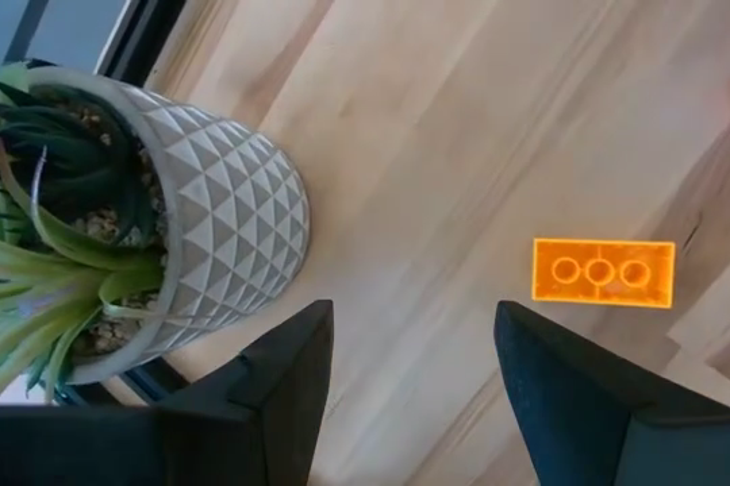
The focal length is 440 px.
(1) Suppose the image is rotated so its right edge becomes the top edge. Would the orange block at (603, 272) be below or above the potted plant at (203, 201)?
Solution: above
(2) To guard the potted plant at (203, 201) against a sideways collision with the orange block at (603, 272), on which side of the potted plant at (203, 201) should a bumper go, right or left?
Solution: right
